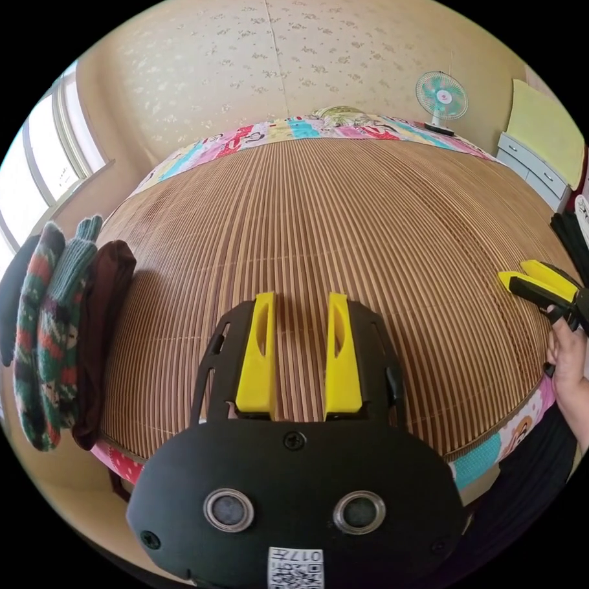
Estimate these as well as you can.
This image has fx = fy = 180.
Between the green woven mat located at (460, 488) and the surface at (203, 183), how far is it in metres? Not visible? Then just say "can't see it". can't see it
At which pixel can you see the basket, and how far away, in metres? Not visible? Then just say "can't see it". can't see it
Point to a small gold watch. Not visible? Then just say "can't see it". can't see it
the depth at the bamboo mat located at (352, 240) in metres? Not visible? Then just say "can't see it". 0.215 m.
